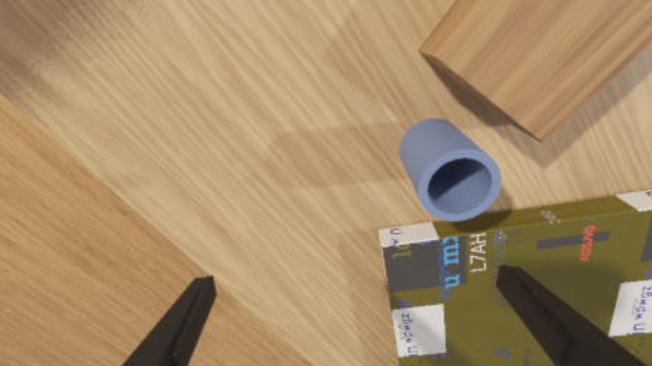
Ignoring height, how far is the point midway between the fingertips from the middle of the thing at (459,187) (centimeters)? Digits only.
6
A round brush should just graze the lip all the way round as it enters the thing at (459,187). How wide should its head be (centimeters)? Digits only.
3
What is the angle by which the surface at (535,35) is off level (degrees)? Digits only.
0
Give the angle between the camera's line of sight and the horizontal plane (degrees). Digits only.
64
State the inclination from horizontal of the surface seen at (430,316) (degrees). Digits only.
0
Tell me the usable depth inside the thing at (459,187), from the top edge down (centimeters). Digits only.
5
